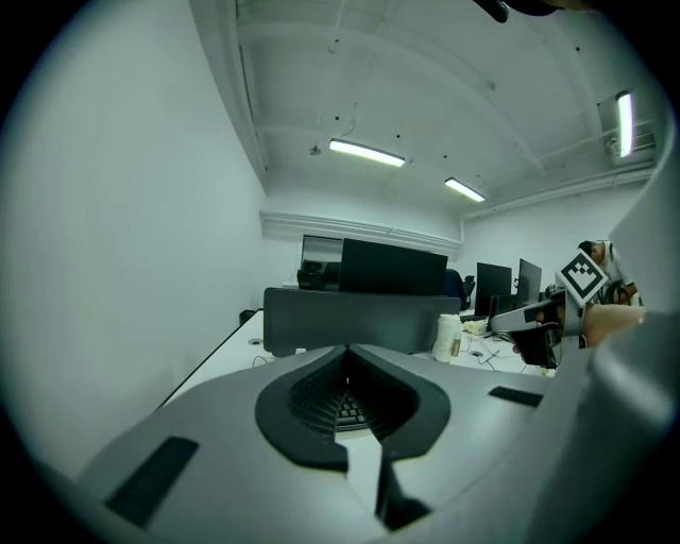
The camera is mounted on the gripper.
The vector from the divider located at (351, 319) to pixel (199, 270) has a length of 5 feet.
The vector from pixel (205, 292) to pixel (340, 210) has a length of 10 feet.
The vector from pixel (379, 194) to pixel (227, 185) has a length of 10 feet.
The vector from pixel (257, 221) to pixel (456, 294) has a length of 11 feet.
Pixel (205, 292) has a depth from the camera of 4 feet.
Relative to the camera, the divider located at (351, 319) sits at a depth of 2 feet.
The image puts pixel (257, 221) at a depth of 9 feet.
